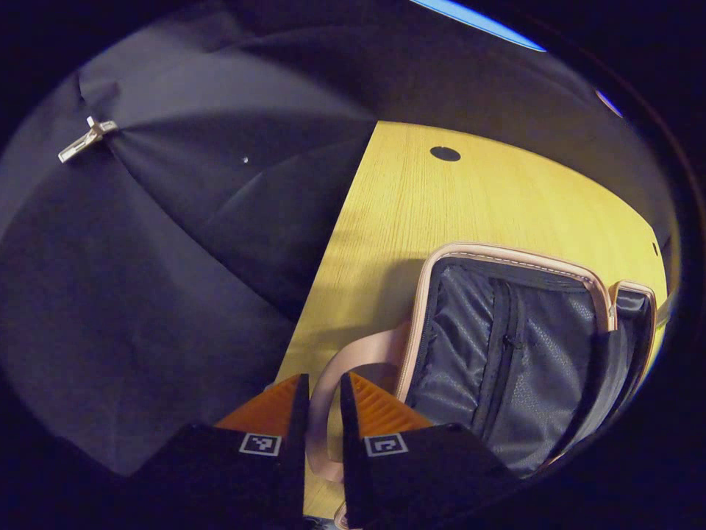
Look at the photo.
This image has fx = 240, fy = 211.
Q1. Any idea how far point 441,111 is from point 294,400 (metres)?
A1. 0.546 m

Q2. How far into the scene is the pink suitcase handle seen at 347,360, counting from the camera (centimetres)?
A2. 14.3 cm

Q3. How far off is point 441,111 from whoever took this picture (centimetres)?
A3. 35.7 cm

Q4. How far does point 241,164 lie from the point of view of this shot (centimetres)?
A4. 35.4 cm

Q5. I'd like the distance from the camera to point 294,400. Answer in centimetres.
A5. 9.9 cm

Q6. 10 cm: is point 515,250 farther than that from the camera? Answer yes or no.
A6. yes

